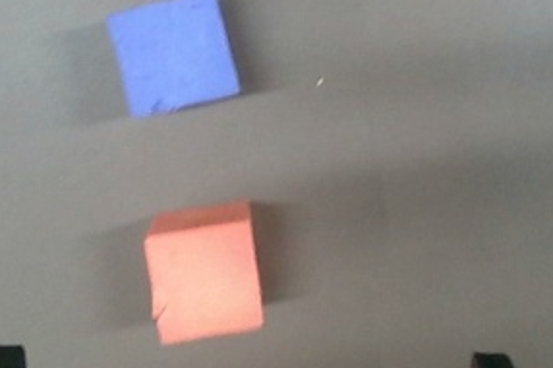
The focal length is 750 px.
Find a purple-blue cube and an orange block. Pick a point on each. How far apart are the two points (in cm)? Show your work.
Purple-blue cube: at (173, 53), depth ≈ 41.4 cm
Orange block: at (200, 248), depth ≈ 42.2 cm
Offset in the image plane ≈ 11.0 cm
Depth offset = 42.2 - 41.4 = 0.8 cm
Total distance = √(offset in the image plane² + depth offset²) = √(11.0² + 0.8²) = 11.0 cm
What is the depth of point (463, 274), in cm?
49.9
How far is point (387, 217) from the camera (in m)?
0.492
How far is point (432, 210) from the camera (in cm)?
49.4
